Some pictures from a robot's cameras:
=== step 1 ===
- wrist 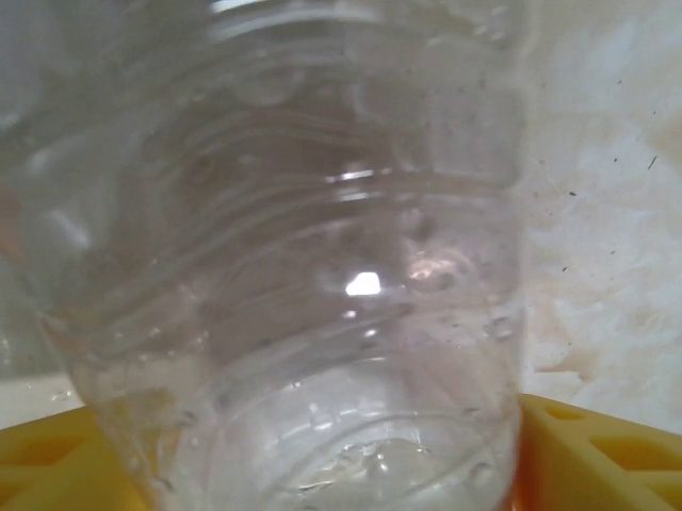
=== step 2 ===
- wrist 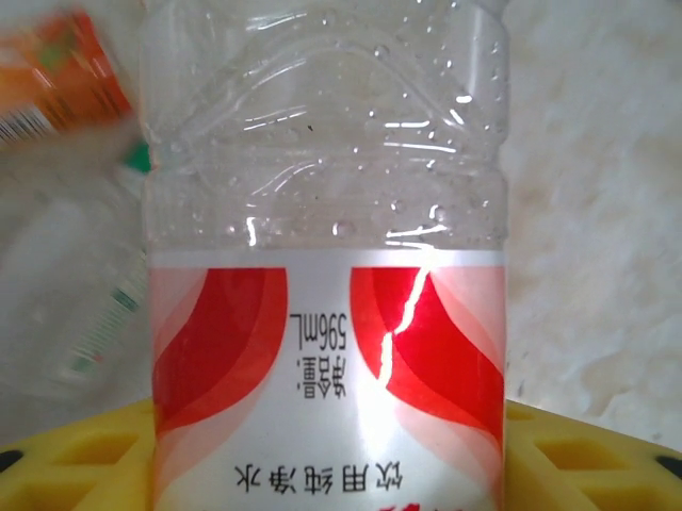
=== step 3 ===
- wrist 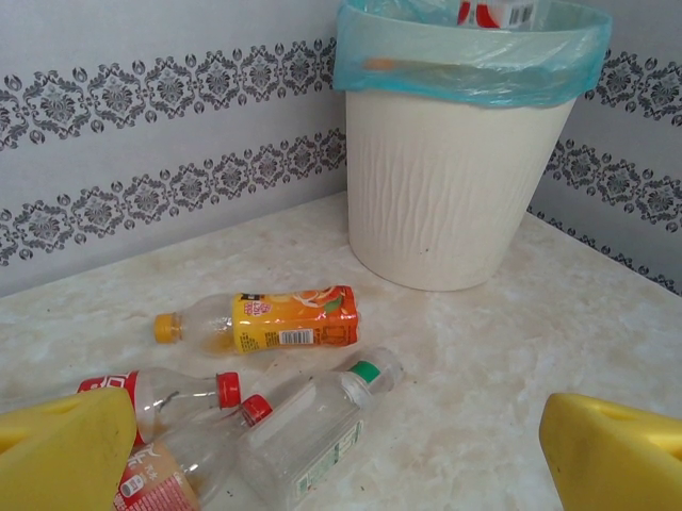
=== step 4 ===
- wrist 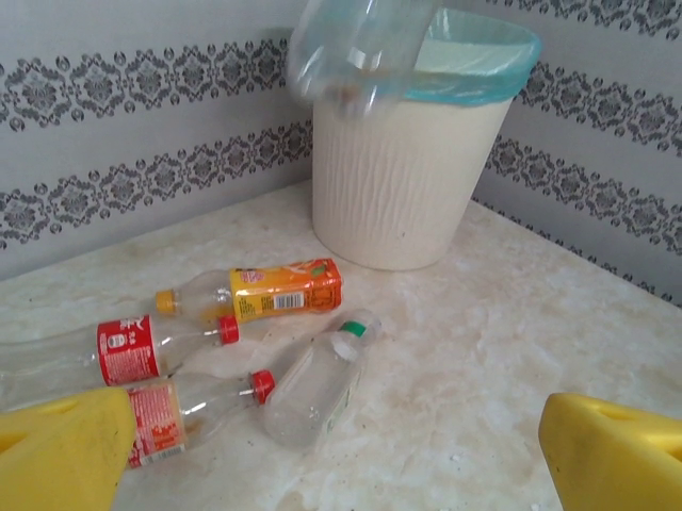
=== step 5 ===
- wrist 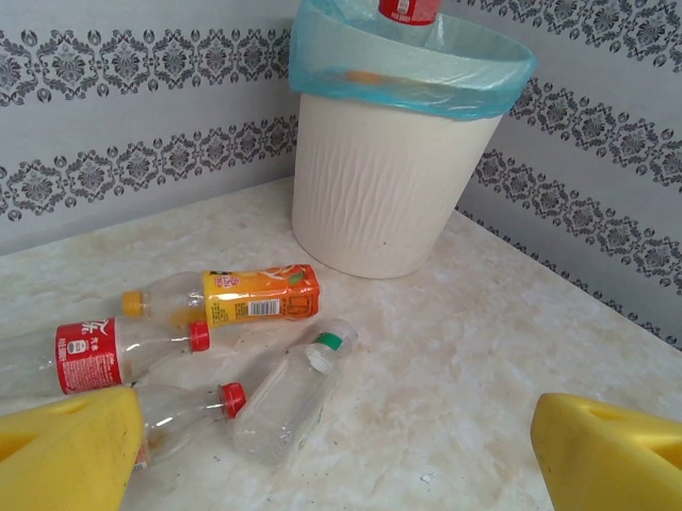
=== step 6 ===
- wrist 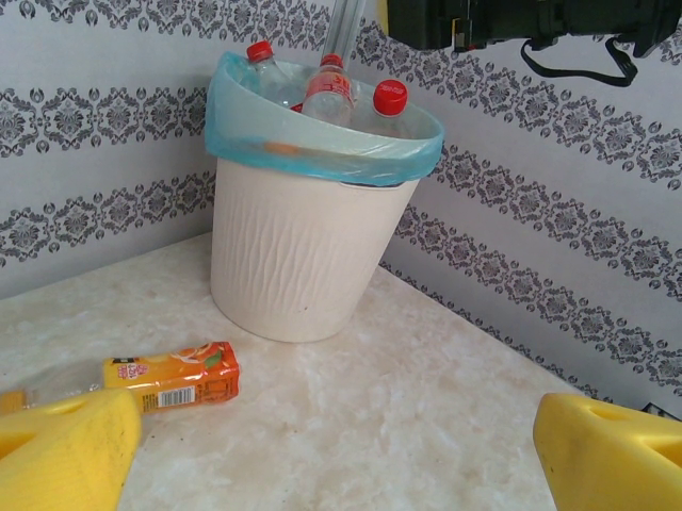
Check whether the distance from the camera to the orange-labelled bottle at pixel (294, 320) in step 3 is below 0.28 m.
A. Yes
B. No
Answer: B.
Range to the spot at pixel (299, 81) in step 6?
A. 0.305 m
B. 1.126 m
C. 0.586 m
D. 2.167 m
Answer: C.
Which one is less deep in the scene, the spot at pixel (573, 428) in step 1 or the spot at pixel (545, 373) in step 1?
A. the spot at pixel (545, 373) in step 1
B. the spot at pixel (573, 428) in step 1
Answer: B.
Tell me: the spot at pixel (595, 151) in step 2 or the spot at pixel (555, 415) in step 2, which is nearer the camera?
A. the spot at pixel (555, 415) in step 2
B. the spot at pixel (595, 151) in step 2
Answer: A.
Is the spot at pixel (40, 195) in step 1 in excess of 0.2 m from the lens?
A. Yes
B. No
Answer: B.
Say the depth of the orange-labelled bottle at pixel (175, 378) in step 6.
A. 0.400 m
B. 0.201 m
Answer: A.
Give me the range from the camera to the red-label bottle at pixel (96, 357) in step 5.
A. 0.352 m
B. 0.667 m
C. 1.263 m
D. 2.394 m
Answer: A.
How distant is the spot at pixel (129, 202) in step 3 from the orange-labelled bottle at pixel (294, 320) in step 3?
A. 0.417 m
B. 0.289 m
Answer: B.
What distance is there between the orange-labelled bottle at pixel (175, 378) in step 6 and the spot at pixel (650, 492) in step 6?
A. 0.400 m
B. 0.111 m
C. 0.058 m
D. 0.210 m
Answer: A.
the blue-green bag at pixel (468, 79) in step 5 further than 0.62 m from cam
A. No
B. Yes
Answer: A.
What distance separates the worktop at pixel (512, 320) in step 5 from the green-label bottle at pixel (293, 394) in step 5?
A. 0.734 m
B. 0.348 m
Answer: B.
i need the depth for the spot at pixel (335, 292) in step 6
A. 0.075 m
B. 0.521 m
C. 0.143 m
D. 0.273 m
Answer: B.
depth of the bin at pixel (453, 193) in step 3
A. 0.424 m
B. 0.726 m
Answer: A.
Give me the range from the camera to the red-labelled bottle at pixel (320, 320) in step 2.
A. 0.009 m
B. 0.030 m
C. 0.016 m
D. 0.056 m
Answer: D.
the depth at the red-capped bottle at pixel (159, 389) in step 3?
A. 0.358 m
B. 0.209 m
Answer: A.
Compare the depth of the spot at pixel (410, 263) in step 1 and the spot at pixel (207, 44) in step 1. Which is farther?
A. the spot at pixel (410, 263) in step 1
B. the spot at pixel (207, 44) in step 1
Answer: A.
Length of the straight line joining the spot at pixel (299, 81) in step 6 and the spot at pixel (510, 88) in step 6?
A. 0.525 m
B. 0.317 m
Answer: B.
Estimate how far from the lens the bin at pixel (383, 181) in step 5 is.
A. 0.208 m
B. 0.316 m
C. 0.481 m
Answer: C.
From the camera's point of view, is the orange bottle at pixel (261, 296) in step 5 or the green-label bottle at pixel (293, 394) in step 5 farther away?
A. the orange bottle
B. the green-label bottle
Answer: A.
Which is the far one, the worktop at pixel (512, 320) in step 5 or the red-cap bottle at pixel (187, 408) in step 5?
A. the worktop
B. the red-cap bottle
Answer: A.
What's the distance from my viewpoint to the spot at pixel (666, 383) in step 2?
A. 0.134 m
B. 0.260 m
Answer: B.
